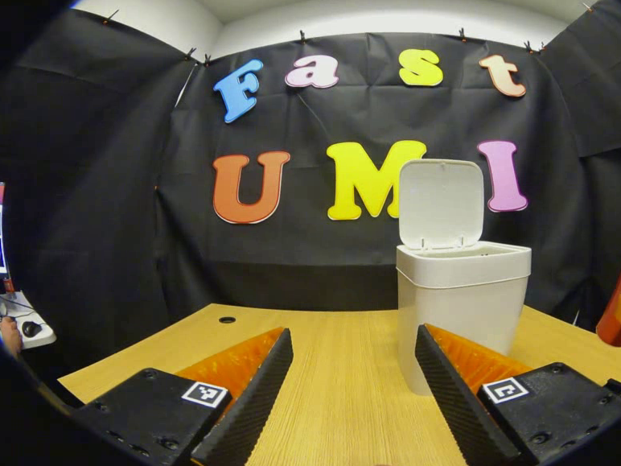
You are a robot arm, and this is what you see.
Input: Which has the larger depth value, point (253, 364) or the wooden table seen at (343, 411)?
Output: The wooden table seen at (343, 411).
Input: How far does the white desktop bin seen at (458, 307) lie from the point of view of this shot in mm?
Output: About 259 mm.
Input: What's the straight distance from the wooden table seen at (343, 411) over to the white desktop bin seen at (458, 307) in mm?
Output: About 245 mm.
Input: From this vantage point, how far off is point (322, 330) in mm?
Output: About 602 mm.
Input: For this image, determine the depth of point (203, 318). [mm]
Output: About 659 mm.
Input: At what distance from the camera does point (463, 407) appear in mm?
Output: About 61 mm.
